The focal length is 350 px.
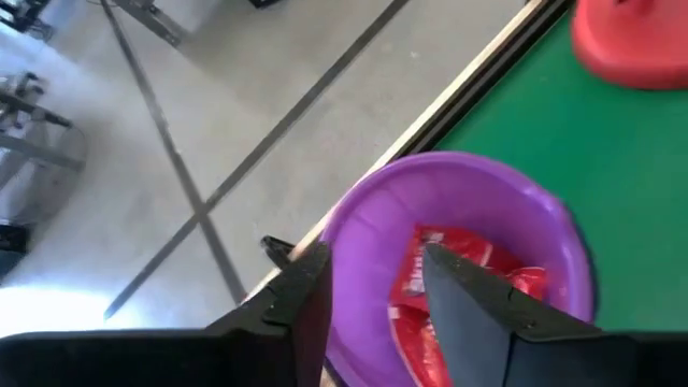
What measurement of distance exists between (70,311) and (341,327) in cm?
255.5

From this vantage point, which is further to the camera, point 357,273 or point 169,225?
point 169,225

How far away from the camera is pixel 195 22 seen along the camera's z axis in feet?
8.087

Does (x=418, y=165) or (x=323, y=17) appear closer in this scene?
(x=418, y=165)

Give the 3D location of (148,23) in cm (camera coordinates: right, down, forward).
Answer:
(-135.3, -118.5, 235.2)

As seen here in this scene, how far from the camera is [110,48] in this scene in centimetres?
300.9

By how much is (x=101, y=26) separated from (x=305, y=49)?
8.736ft

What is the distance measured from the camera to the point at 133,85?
260.8cm

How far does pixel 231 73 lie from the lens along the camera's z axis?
2066 mm

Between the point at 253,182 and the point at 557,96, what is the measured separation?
1.500 meters

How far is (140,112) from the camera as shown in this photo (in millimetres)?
2438

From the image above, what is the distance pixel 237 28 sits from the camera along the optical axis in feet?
7.193

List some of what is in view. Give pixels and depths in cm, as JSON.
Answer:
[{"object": "purple bucket", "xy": [464, 191], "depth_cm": 25.2}]

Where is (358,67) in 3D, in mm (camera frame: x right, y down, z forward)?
(53, -597, 1601)

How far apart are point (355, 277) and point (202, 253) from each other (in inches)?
62.92

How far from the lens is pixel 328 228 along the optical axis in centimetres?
25.7

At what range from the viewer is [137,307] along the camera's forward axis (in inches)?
70.95

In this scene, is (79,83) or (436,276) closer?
(436,276)
